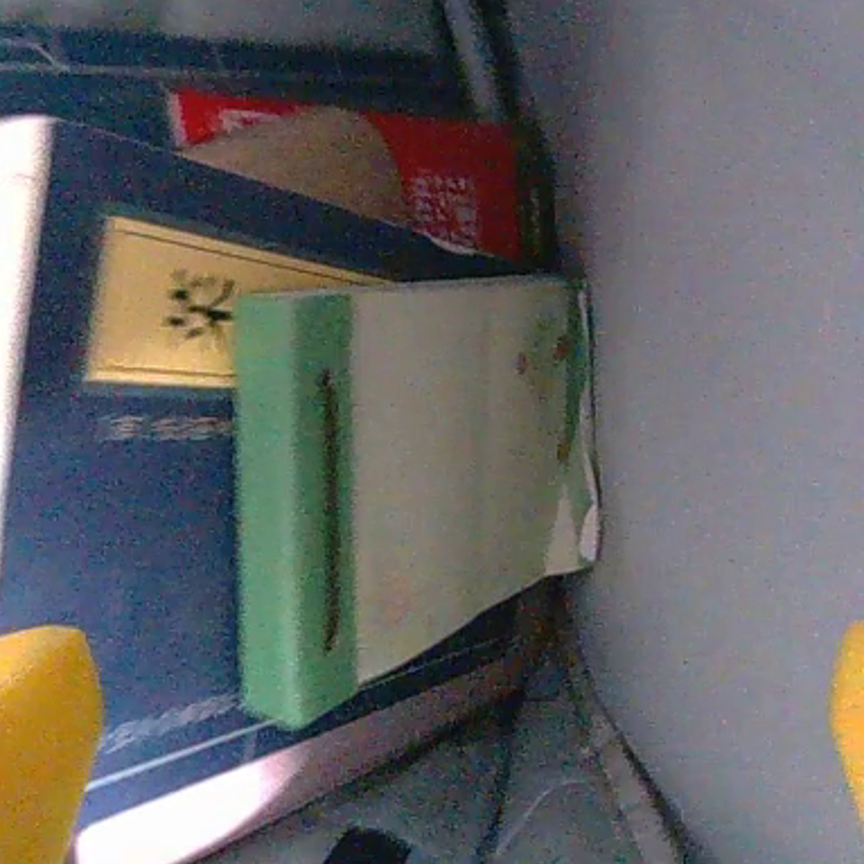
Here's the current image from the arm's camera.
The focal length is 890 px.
Q1. Which direction, left or right from the camera's perspective, does the books at x=68, y=547 travel if someone pushes it directly toward the red book at x=450, y=172?
A1. right

Q2. If the books at x=68, y=547 and the red book at x=450, y=172 swapped places, would the books at x=68, y=547 look smaller to the camera afterward?
A2. yes

Q3. Would the navy book at x=113, y=454 need a longer hook than the red book at x=450, y=172 to pull it in to the camera?
A3. no

Q4. Which way, right or left, would the red book at x=450, y=172 travel in the picture if someone kicked it straight at the books at x=68, y=547?
A4. left

